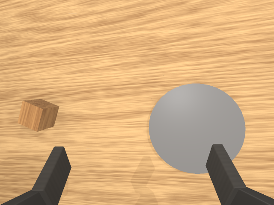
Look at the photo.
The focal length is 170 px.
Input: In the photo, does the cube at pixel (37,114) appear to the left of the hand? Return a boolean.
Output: True
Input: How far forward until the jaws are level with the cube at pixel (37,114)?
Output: 7cm.
